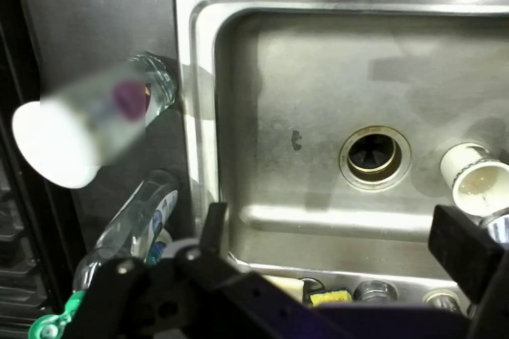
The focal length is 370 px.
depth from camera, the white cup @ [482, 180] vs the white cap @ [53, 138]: farther
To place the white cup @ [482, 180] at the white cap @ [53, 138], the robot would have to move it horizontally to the left in the image.
